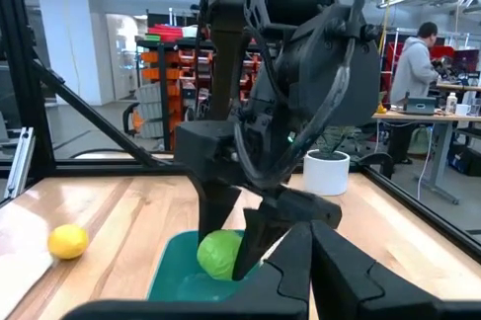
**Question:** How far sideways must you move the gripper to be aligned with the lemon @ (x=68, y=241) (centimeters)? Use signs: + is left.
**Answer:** +26.8

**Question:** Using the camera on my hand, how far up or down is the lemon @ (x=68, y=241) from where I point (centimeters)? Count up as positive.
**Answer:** -15.5

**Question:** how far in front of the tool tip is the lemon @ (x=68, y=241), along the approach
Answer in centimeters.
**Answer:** 24.3

